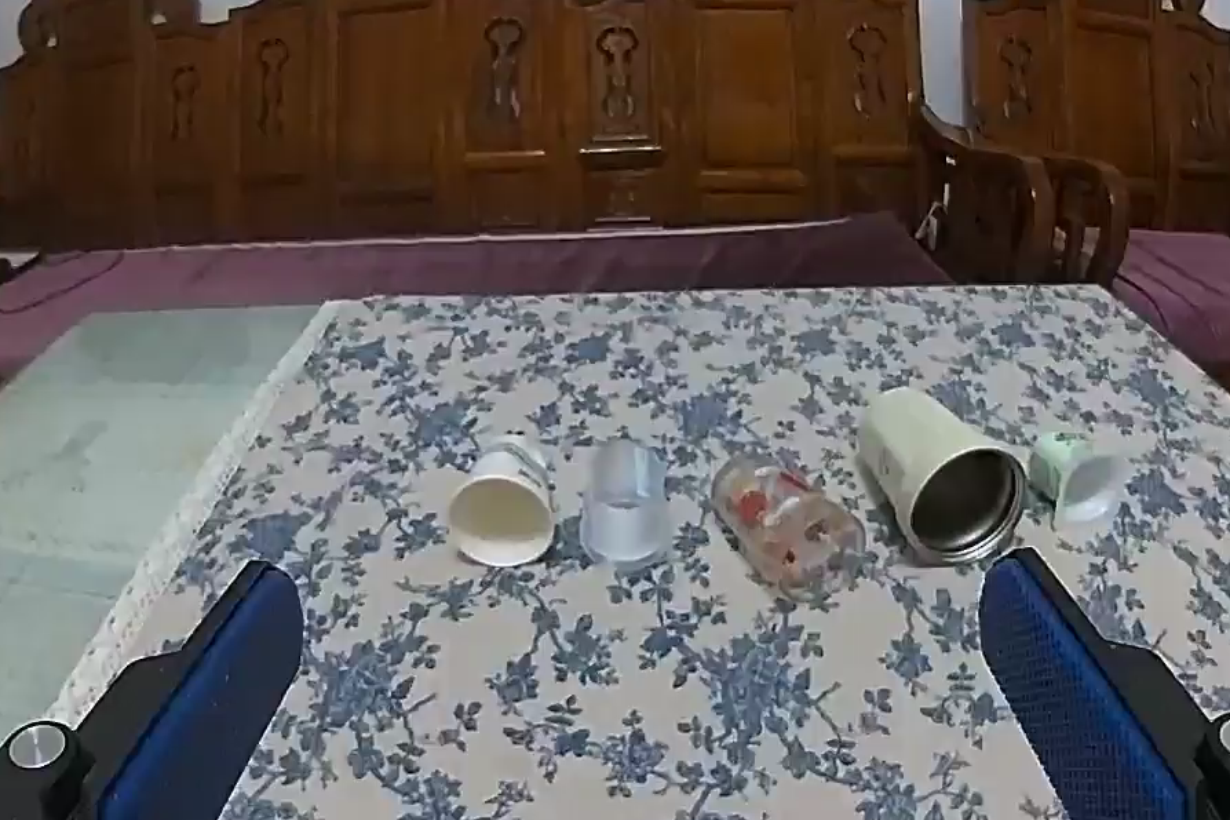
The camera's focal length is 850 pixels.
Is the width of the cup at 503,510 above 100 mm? No.
